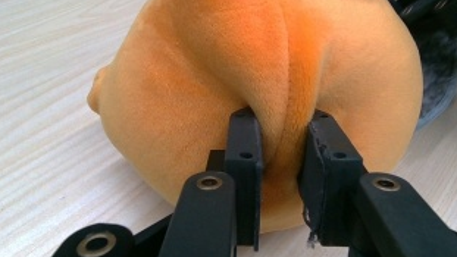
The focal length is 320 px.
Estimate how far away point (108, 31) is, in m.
0.248
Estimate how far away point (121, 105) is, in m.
0.109
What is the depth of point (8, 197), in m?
0.155
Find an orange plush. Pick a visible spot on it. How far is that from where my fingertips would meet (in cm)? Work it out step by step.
Where the fingertips would meet: pixel (278, 140), depth ≈ 11.4 cm
Orange plush: pixel (282, 41), depth ≈ 8.5 cm
Forward = object depth - fingertip depth = 8.5 - 11.4 = -2.9 cm
Right of the fingertips ≈ -0.1 cm
Down from the fingertips ≈ -2.8 cm
Total distance = √(forward² + right² + down²) = √((-2.9)² + (-0.1)² + (-2.8)²) = 4.0 cm
